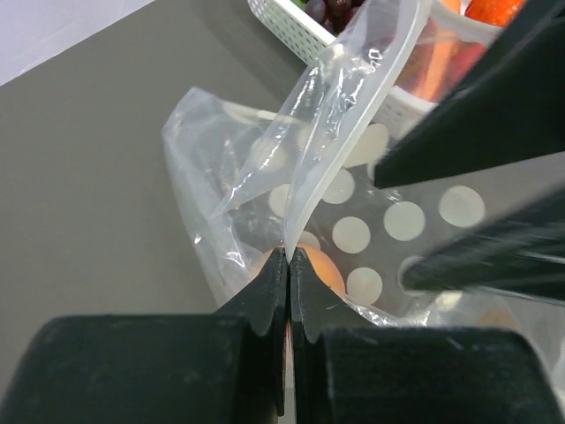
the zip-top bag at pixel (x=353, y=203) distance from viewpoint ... 310 millimeters
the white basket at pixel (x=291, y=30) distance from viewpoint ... 338 millimeters
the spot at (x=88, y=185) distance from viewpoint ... 342 millimeters
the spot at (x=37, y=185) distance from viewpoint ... 344 millimeters
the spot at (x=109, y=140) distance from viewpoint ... 360 millimeters
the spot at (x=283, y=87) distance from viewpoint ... 375 millimeters
